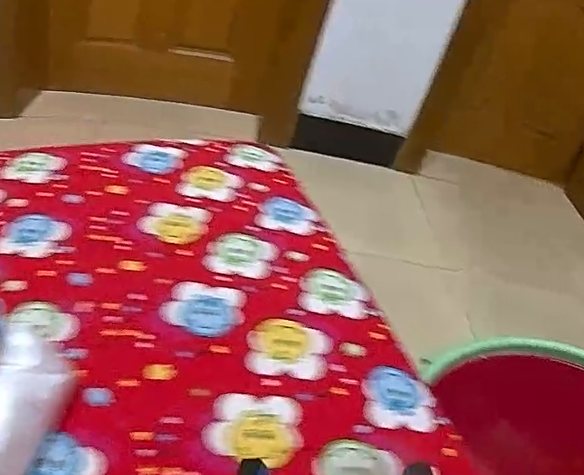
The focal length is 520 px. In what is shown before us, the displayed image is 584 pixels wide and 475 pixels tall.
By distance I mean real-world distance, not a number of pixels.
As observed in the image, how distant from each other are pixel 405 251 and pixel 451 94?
22.45 inches

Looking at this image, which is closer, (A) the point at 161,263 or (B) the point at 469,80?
(A) the point at 161,263

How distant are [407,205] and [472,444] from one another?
3.871 ft

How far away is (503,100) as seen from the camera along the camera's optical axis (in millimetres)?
1790

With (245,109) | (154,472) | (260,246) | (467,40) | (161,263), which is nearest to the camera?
(154,472)

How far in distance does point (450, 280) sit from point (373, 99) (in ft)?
2.017

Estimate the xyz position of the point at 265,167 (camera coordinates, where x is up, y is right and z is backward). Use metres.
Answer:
(0.052, -0.020, -0.380)

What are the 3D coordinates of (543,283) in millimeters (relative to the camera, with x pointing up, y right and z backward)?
(-116, 749, -1412)

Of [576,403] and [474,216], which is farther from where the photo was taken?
[474,216]

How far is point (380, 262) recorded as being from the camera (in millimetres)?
1281

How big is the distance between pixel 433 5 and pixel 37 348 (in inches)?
57.23

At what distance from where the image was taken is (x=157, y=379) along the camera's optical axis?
216 mm

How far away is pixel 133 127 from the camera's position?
1522 millimetres

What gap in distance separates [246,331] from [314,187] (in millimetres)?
1251

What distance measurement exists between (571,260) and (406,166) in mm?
651

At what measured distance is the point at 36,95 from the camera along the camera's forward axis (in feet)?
5.217

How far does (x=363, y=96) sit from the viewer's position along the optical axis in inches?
60.35

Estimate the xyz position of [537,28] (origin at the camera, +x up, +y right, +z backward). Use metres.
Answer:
(0.795, 0.838, -1.598)

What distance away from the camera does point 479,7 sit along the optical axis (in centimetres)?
134.8

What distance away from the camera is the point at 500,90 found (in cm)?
176.1

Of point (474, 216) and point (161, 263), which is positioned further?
point (474, 216)

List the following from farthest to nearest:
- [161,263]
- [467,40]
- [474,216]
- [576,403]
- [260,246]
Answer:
1. [474,216]
2. [467,40]
3. [576,403]
4. [260,246]
5. [161,263]

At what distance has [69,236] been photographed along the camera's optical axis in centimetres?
27.6
